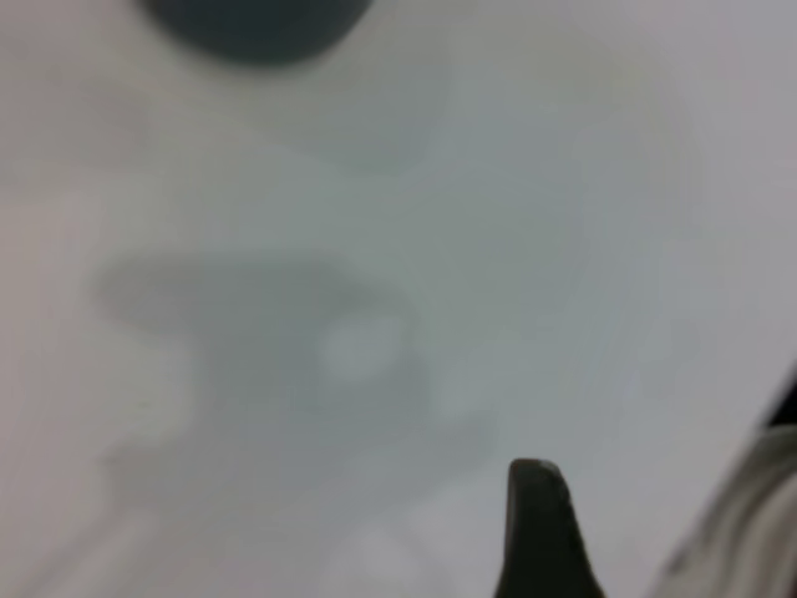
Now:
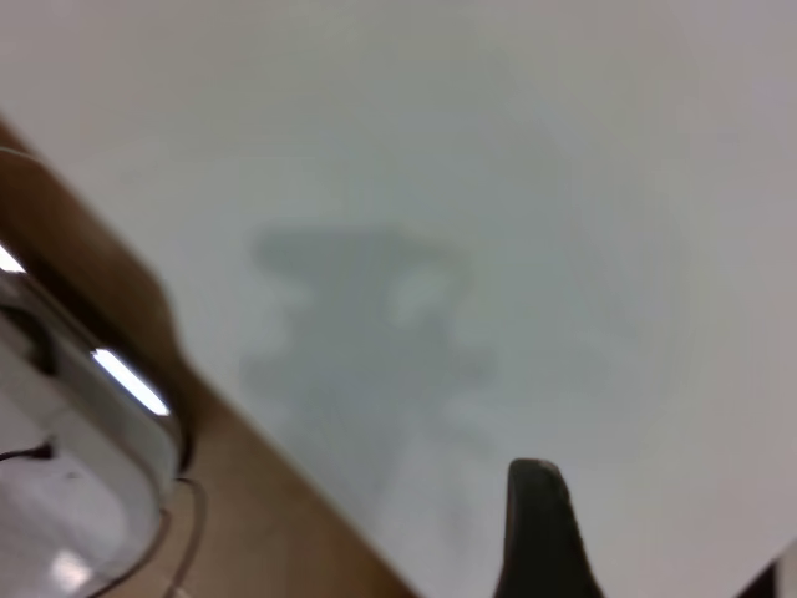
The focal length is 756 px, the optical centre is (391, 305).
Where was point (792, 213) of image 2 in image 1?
[574, 104]
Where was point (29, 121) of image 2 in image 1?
out of view
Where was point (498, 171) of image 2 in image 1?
[77, 27]
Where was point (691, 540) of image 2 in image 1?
out of view
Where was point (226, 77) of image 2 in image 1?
out of view
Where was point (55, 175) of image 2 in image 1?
out of view
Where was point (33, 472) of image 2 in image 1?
out of view
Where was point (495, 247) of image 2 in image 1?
[89, 167]
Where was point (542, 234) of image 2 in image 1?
[179, 143]
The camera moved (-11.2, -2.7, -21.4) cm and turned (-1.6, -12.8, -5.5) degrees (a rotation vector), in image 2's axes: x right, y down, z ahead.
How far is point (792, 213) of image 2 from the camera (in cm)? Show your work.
Same point in image 1: (574, 104)
Lens distortion: small
With the camera's turn undone = (574, 104) rotated by (1.6, 12.8, 5.5) degrees = (791, 91)
Disparity in y = 91 − 213 = -122 px
Pixels from centre = 91 − 305 = -214 px
Depth = (focal length × move down − pixels from centre × move ahead) ÷ disparity = (756 × (-2.7) − (-214) × (-21.4)) ÷ (-122) = (-2041.2 − 4579.6) ÷ (-122) = -6620.8 ÷ (-122) = 54.3 cm
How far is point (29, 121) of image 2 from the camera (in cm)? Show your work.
Same point in image 1: out of view, so can't triangulate
Estimated depth ≈ 46.1 cm
